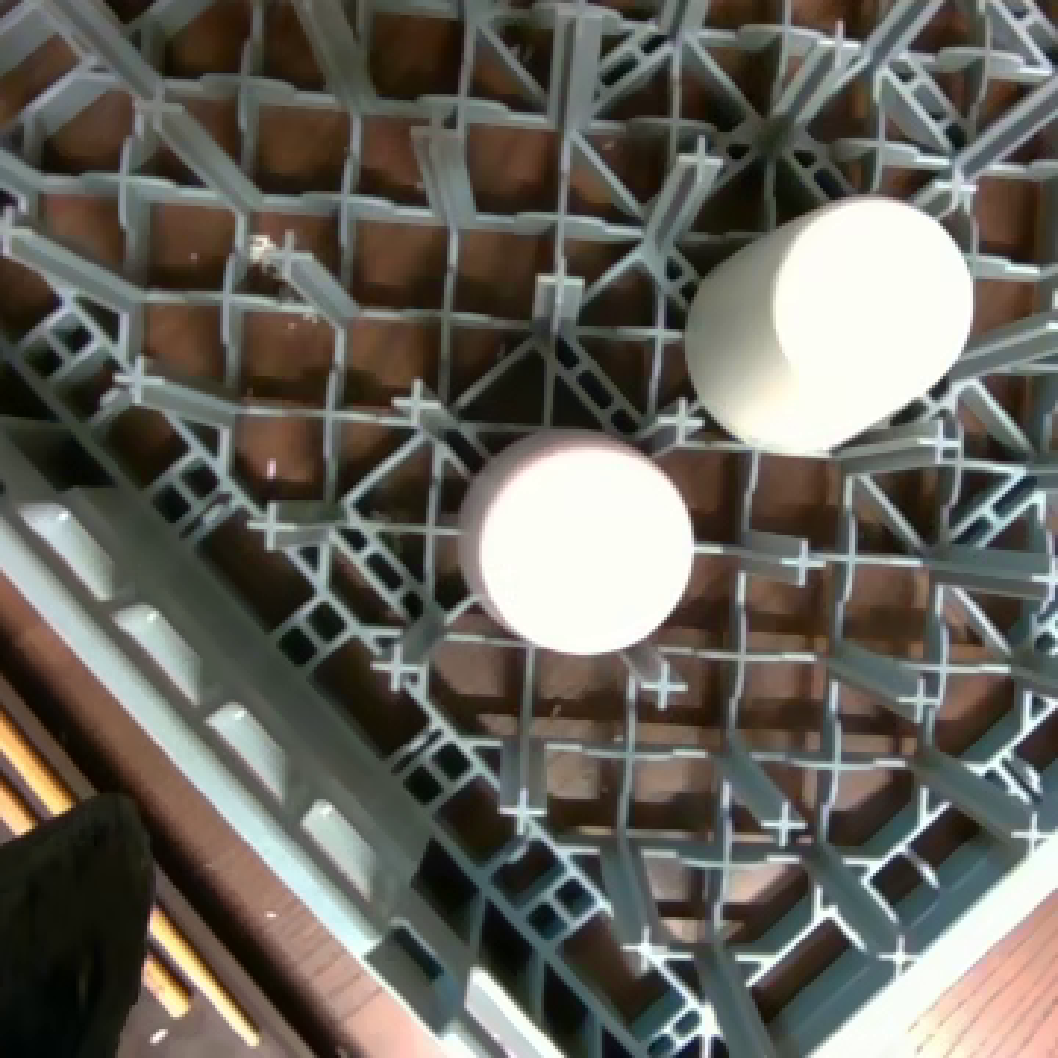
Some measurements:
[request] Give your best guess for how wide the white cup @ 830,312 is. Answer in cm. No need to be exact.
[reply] About 6 cm
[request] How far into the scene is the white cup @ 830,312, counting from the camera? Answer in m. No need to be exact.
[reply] About 0.26 m
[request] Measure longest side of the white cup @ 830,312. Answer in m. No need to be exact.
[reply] About 0.09 m
